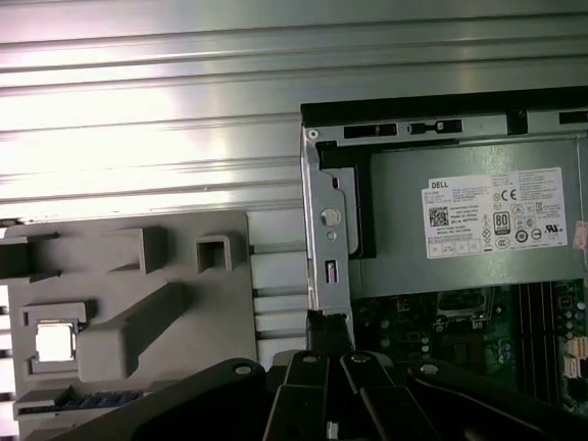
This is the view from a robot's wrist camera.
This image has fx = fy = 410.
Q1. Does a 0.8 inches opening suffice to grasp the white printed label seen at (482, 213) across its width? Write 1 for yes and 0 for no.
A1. 0

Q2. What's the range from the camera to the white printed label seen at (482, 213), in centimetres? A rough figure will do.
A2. 22 centimetres

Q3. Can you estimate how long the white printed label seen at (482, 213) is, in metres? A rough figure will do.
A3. 0.08 metres

